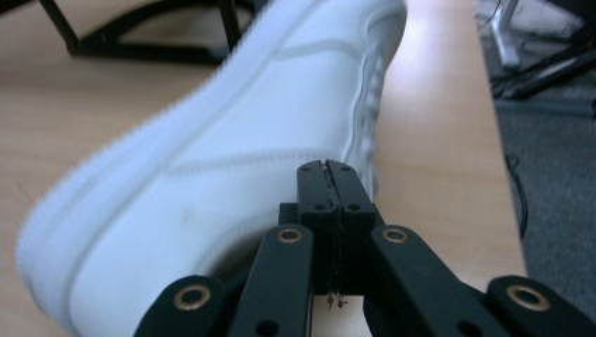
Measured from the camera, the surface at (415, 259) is 64 millimetres away.
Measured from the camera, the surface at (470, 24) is 367 millimetres away.
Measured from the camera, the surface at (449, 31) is 359 millimetres away.
